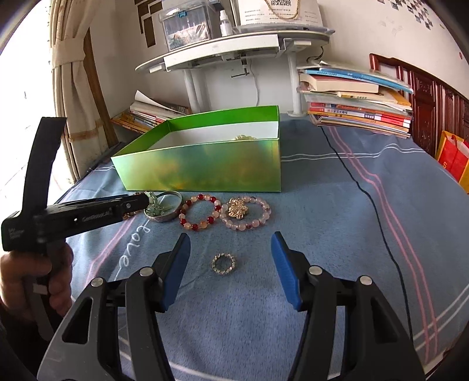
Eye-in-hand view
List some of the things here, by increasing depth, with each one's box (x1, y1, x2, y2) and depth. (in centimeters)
pink bead bracelet: [220, 196, 271, 231]; 19.2 cm
gold flower ornament: [228, 198, 248, 220]; 20.2 cm
green box: [112, 106, 281, 192]; 20.4 cm
red bead bracelet: [179, 194, 221, 231]; 20.5 cm
stack of books: [298, 61, 413, 138]; 30.5 cm
stack of books: [111, 91, 191, 133]; 51.7 cm

